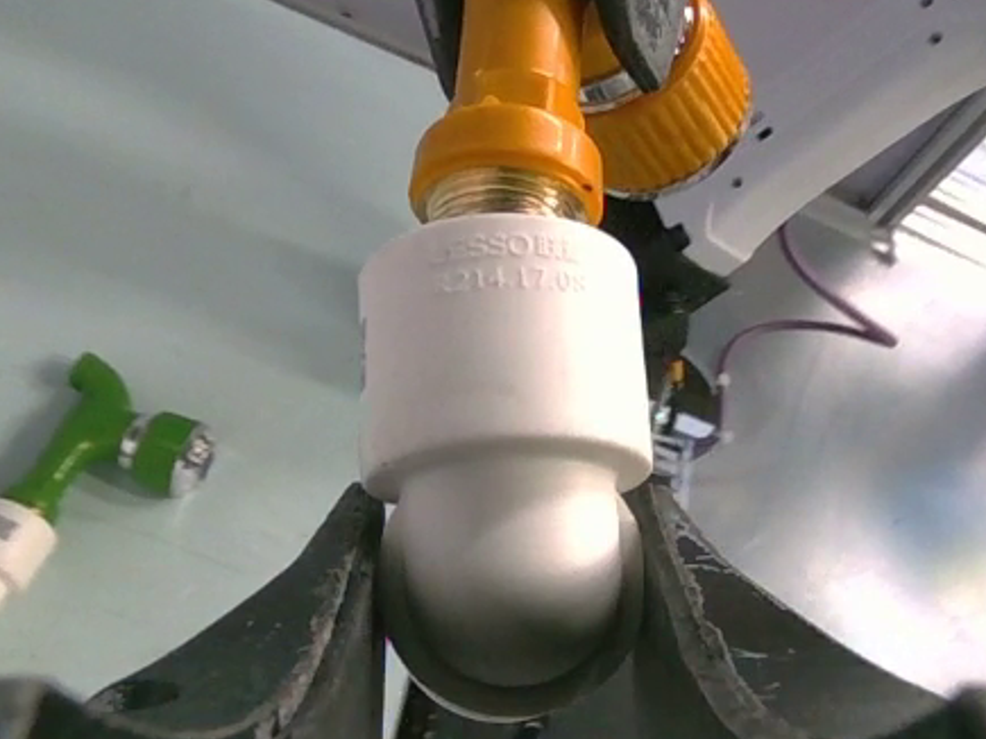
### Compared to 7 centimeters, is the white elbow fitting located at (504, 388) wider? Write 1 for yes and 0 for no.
0

